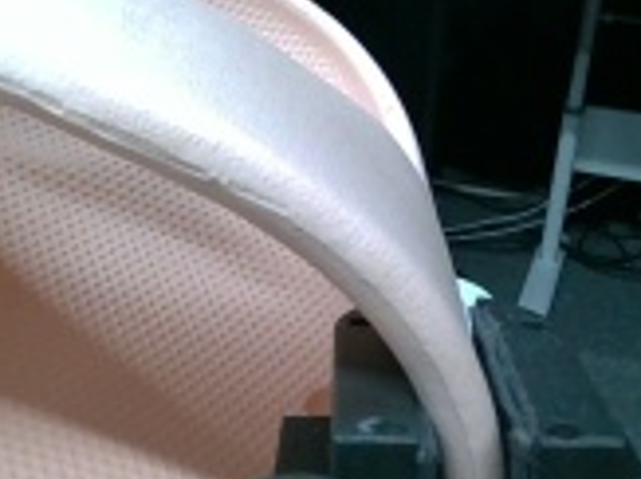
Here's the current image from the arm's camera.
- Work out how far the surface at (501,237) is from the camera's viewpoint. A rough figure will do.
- ~211 cm
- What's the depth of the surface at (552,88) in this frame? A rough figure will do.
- ~202 cm
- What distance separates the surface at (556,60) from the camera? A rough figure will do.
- ~198 cm
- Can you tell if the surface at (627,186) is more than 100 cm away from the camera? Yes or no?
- yes
